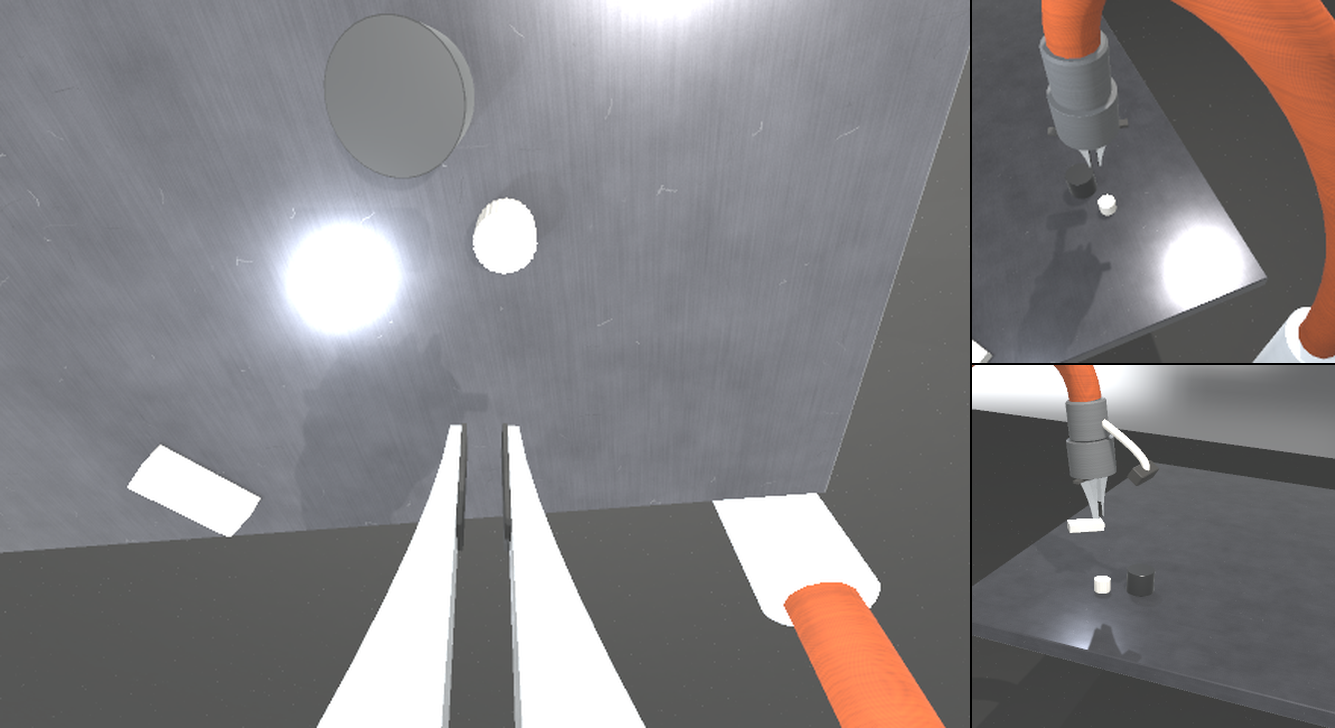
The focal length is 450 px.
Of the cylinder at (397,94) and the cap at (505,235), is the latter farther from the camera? yes
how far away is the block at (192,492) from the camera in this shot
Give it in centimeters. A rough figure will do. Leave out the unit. 34
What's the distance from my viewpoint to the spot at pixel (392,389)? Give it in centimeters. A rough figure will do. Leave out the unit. 31
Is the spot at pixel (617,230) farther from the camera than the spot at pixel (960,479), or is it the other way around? spot at pixel (960,479)
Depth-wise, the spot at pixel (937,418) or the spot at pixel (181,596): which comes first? spot at pixel (937,418)
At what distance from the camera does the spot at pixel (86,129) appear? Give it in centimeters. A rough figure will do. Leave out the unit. 23
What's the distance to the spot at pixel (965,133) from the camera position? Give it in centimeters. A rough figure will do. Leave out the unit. 85
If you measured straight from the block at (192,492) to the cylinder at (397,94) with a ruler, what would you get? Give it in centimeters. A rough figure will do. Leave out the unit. 32
